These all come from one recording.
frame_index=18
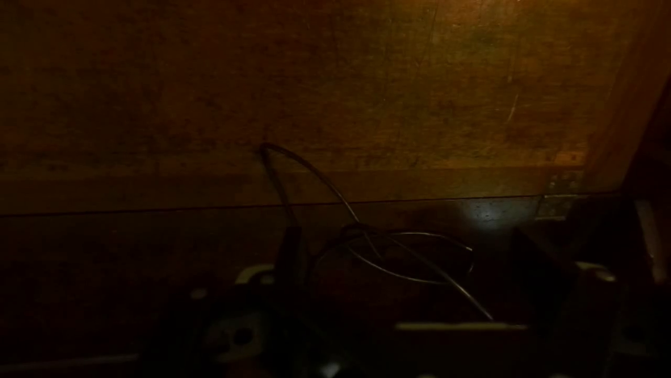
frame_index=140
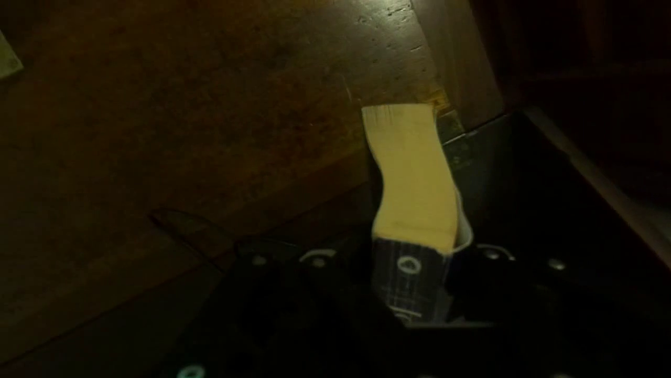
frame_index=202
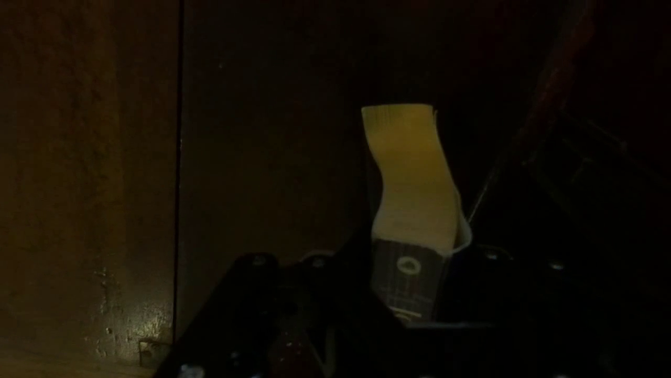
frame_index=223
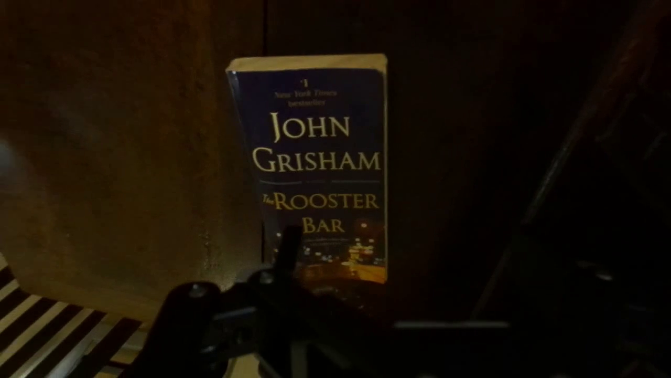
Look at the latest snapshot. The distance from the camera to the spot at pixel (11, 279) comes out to 49.1 cm.
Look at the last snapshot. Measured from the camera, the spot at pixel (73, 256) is 44.2 cm away.
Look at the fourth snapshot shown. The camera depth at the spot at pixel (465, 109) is 27.5 cm.
